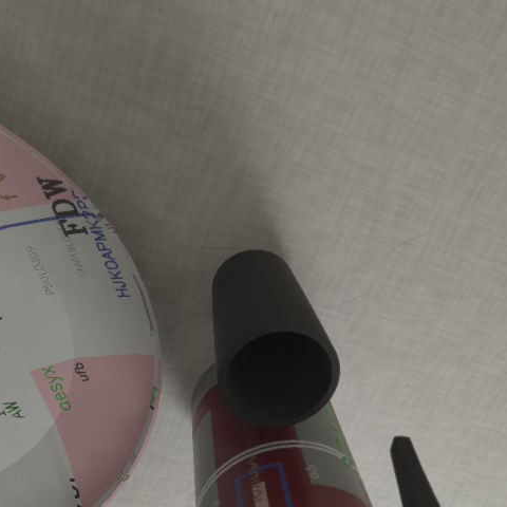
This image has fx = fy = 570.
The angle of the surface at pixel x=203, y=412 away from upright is 0 deg.
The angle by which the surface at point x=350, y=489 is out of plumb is 0 deg.
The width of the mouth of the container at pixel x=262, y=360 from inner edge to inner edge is 0.03m.
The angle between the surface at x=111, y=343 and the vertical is 67 deg.
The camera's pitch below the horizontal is 65 deg.
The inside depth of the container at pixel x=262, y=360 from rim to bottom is 0.05m.
